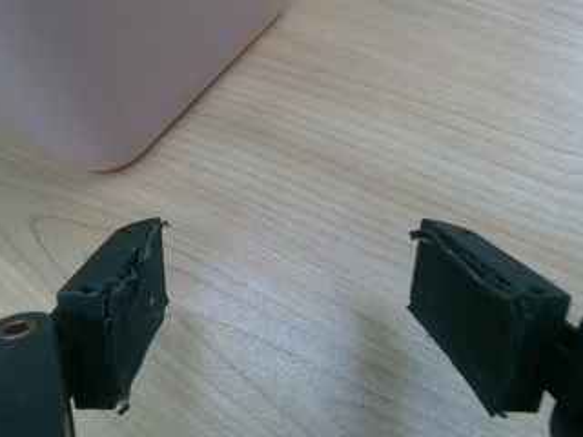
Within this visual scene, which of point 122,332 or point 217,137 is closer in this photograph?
point 122,332

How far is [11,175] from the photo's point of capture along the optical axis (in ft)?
0.472

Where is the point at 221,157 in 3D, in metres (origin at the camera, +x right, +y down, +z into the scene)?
(-0.028, -0.024, 0.153)

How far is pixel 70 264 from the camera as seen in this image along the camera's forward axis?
12.7 cm

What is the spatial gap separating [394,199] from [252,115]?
67 mm

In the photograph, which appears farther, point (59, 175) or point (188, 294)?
point (59, 175)

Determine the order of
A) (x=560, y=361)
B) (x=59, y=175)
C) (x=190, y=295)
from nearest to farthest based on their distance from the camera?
1. (x=560, y=361)
2. (x=190, y=295)
3. (x=59, y=175)

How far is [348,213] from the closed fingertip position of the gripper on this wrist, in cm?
3.9

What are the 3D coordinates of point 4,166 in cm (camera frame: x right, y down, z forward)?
(-11.4, -2.1, 14.6)

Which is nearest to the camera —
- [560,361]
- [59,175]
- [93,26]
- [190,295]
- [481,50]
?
[560,361]

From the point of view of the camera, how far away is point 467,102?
0.176 m

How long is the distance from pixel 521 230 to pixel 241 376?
10.7 centimetres

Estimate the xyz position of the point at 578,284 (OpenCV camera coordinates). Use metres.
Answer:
(0.091, 0.021, 0.135)

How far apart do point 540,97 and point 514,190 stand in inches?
2.17

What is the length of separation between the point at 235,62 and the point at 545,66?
141 millimetres

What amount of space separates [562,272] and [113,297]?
13.9cm

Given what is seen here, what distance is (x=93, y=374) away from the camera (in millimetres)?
62

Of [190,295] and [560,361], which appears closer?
[560,361]

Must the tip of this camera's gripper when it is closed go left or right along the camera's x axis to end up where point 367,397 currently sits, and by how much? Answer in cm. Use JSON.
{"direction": "right", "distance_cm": 2.3}

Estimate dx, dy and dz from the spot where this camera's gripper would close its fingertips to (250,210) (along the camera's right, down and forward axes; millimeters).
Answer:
(-13, -11, 29)

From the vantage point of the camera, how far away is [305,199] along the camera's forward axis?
146mm

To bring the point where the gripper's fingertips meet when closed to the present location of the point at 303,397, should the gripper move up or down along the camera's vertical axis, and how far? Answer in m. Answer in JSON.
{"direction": "down", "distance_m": 0.042}

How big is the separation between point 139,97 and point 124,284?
0.272 feet

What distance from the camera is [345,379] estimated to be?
0.115 m

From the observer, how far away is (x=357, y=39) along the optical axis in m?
0.195

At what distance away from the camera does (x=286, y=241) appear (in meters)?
0.136

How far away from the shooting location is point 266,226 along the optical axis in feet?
0.455
